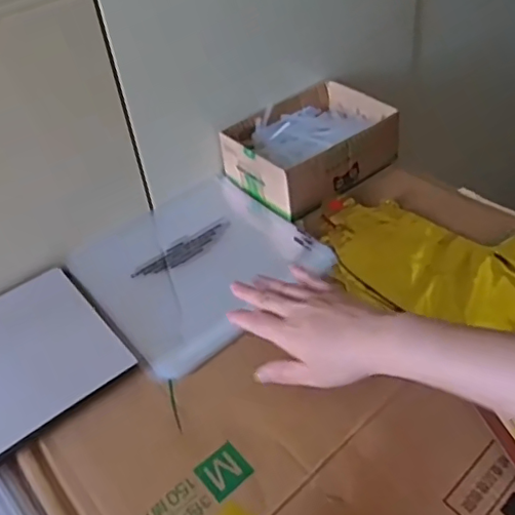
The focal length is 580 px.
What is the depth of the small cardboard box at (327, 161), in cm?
70.9
